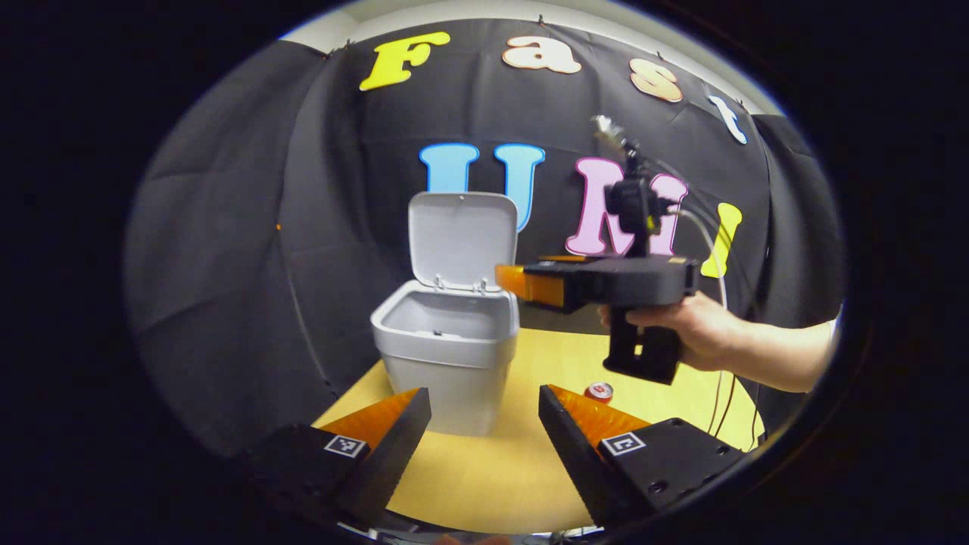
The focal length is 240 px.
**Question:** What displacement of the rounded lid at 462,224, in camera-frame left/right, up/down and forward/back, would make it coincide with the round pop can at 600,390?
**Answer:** 27.4 cm right; 36.7 cm down; 0.8 cm back

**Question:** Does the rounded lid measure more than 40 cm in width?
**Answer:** No

